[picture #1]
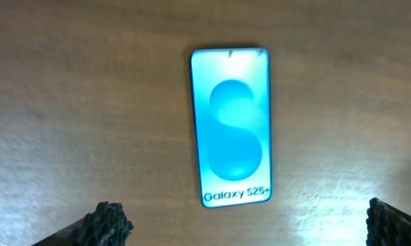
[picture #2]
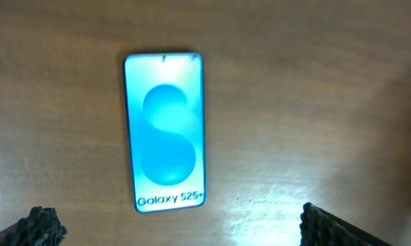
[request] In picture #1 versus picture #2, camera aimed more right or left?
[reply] left
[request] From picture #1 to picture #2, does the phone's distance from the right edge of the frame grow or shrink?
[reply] grow
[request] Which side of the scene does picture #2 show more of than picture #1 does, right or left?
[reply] right
